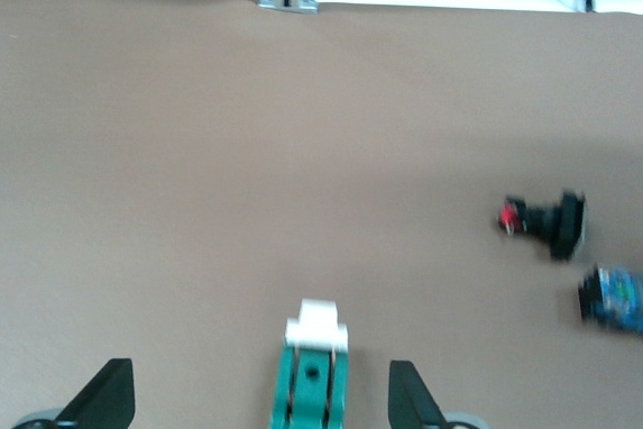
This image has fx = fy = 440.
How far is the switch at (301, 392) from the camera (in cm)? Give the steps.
Actual span ≈ 4.0 cm
Endpoints: (275, 391), (345, 396)
Apparent span = √((345 - 275)² + (396 - 391)²) = 70 px
Depth = focal length × actual span / apparent span = 440 × 4.0 / 70 = 25.1 cm
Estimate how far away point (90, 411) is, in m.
0.12
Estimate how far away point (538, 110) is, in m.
0.47
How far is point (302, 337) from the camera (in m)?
0.27
